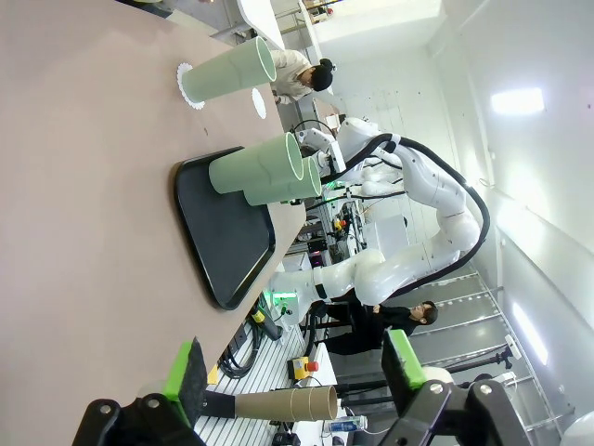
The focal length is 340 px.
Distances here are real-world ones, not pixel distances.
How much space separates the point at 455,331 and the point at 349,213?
2.223m

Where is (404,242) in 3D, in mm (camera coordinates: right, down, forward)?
(862, 122, 2541)

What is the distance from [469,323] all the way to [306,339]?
129.44 inches

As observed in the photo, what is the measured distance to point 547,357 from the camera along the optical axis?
2.595 metres

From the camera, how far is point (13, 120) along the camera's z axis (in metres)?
0.233

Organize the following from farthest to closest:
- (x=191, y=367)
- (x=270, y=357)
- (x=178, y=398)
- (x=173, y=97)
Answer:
1. (x=270, y=357)
2. (x=173, y=97)
3. (x=191, y=367)
4. (x=178, y=398)

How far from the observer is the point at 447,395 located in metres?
0.086

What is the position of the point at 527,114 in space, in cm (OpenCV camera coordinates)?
(219.7, -104.9, 250.6)

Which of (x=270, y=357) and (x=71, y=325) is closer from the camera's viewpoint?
(x=71, y=325)

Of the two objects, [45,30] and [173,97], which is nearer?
[45,30]

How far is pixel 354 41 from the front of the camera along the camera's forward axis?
378.2cm

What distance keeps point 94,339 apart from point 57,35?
0.354m

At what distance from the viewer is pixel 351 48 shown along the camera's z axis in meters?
4.019

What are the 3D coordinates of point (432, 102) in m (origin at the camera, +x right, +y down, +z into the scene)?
(2.154, -1.916, 4.682)

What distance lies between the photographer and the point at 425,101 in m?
4.717

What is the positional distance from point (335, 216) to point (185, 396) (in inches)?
101.29

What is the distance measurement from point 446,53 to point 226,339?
4.844 m

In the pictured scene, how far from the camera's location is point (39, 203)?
26.1 centimetres

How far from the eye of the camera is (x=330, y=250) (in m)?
2.758

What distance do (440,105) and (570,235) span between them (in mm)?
3170

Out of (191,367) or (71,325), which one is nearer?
(191,367)

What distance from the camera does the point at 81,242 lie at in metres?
0.308

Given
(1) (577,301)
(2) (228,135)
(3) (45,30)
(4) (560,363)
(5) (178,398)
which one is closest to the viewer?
(5) (178,398)
